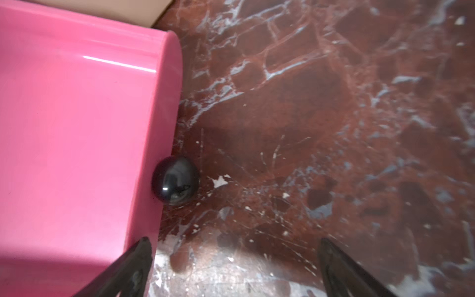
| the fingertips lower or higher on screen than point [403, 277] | higher |
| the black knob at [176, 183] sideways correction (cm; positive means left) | 3.5 |
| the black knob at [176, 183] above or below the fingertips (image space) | above |
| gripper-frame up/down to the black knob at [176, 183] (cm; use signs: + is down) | -2.5 |
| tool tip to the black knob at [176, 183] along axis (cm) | 1.9 |
